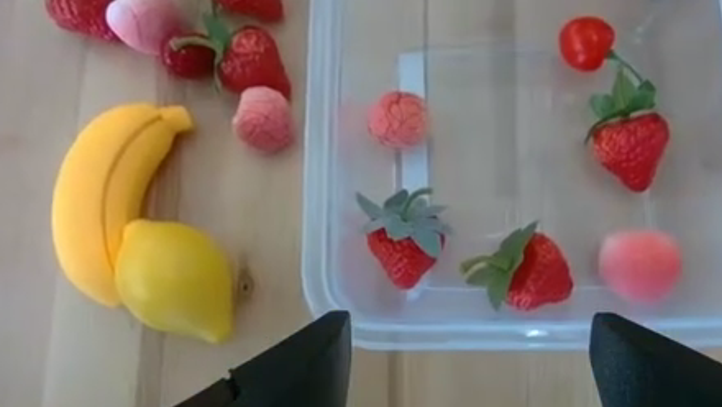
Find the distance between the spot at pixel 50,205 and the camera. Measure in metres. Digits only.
0.278
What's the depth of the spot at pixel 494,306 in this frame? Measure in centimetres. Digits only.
22.5
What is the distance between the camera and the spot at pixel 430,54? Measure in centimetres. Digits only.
26.9
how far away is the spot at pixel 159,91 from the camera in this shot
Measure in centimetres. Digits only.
28.5
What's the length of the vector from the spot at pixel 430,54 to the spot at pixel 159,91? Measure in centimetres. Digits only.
13.8
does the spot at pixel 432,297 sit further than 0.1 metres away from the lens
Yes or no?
yes
